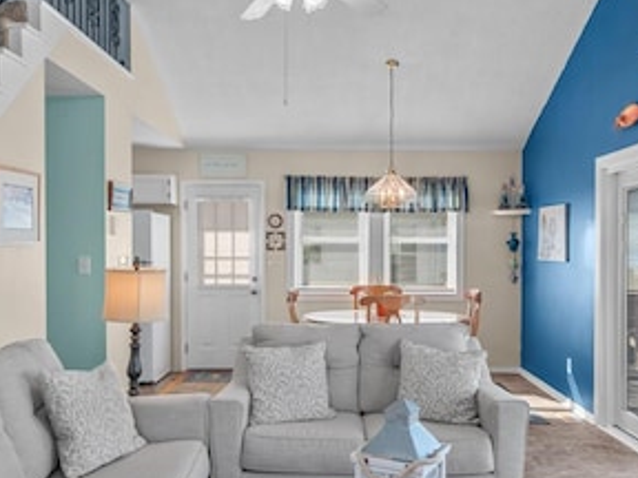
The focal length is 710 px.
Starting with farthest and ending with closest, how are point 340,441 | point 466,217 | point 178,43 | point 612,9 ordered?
point 466,217 → point 178,43 → point 612,9 → point 340,441

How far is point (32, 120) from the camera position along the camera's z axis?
382cm

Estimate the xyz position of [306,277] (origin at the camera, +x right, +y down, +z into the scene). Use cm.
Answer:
(-11, 41, 755)

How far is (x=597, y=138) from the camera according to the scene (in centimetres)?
508

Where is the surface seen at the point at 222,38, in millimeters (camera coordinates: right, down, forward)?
(-721, -1537, 5497)

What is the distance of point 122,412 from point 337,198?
14.8 feet

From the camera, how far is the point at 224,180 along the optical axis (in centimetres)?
741

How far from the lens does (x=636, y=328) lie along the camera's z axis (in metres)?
4.62

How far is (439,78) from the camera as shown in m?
5.88

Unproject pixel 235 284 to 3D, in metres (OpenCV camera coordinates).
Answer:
(-0.84, 0.47, 7.44)

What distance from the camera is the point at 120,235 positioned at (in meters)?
5.17

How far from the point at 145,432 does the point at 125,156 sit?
2499 millimetres

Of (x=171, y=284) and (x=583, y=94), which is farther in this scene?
(x=171, y=284)

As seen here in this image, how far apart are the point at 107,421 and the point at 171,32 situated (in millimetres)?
3410

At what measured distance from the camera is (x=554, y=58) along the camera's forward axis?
5579mm

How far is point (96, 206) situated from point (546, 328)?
4028 millimetres

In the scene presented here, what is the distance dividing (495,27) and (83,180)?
3.14 meters

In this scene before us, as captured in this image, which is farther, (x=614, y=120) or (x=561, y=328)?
(x=561, y=328)

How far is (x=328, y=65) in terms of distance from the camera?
5770 millimetres

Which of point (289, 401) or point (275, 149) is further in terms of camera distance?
point (275, 149)

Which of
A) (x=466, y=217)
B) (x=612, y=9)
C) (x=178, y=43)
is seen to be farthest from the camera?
(x=466, y=217)

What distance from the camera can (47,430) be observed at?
2.88 meters

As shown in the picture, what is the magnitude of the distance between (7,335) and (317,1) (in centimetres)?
224
